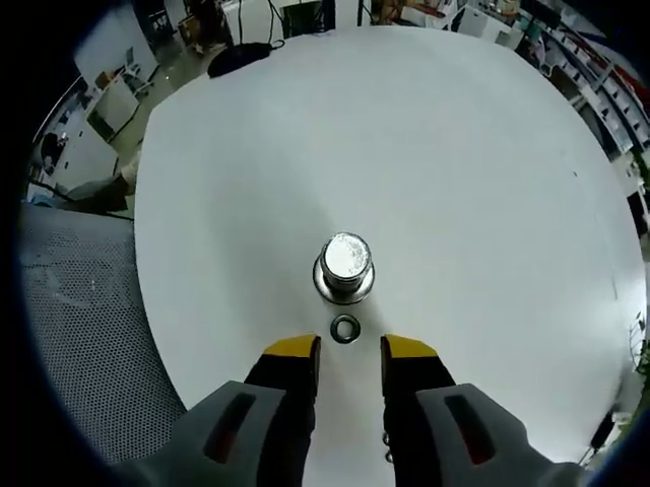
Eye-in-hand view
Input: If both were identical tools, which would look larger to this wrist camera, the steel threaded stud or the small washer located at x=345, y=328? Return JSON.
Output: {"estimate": "the steel threaded stud"}
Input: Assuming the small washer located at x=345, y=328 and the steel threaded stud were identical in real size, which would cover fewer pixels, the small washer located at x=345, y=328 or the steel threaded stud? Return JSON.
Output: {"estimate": "the small washer"}
